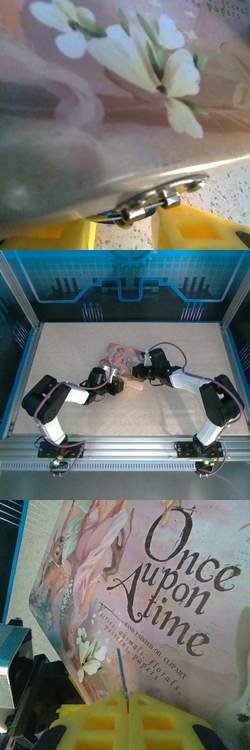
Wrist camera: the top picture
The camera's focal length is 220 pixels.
What's the z-distance of the pink box at 108,106 from the camera?
1: 2 cm
2: 11 cm
3: 6 cm
4: 3 cm
4
What is the distance between the camera and the surface at 51,4?
1: 4 cm
2: 2 cm
3: 11 cm
4: 6 cm
1
How far back from the lens is the surface at 93,235?
1: 9 cm
2: 5 cm
3: 14 cm
1
hey which is further back, the surface at 242,220 or the surface at 156,106
1: the surface at 156,106
2: the surface at 242,220
2
